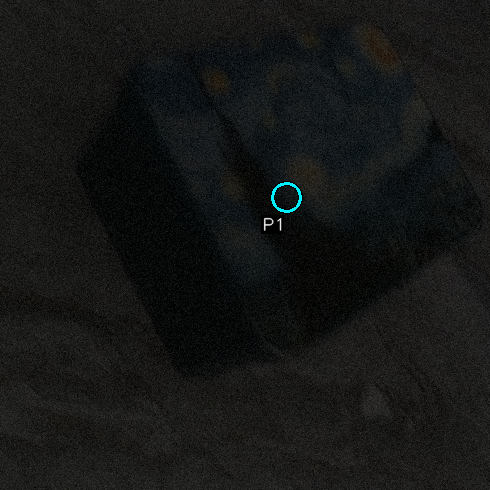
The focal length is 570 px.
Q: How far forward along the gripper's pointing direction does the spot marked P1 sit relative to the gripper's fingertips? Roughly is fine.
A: ~6 inches
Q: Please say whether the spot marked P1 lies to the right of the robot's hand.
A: yes
